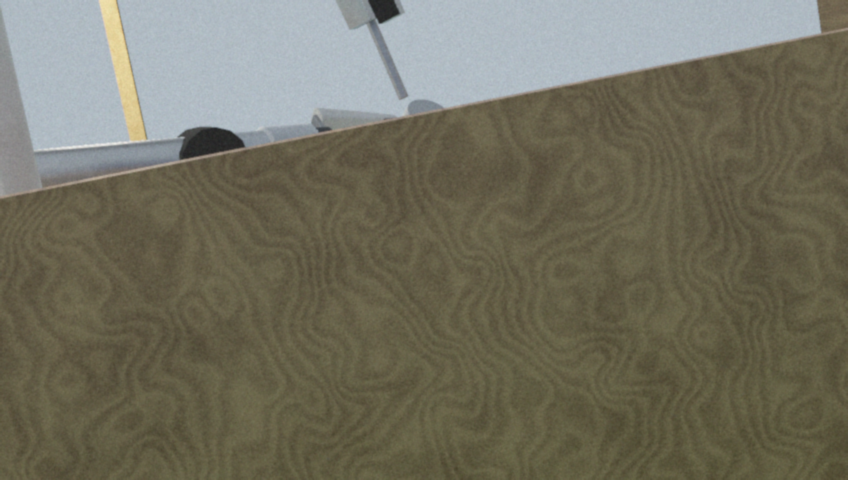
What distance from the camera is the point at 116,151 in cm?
155.1

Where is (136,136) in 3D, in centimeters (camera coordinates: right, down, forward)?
(-65.2, -23.5, 311.1)

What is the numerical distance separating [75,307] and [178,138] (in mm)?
758

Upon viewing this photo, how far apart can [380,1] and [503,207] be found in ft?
0.687

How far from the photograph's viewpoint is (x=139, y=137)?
311.3 centimetres

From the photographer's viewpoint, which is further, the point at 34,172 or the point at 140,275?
the point at 34,172

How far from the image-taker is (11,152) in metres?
1.197

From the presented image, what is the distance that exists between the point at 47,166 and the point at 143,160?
105 mm

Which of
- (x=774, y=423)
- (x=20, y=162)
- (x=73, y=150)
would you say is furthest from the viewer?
(x=73, y=150)

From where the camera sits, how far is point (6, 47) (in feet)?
3.924

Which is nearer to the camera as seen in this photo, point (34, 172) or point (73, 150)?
point (34, 172)

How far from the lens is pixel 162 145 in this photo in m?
1.562

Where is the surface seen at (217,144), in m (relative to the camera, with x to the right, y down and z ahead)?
(-0.234, -0.108, 1.554)

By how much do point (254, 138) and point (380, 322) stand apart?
0.771 m

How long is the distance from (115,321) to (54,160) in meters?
0.740

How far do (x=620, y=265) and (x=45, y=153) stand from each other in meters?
0.861

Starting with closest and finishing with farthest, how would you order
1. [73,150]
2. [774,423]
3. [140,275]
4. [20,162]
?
[140,275] < [774,423] < [20,162] < [73,150]

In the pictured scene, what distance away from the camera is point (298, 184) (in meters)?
0.850

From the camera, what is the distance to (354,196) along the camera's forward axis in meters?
0.856

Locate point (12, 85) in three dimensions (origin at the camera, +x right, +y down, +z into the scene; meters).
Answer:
(-0.359, -0.135, 1.198)

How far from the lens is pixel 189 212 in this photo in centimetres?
84.1

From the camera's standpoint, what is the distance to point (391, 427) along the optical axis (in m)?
0.879
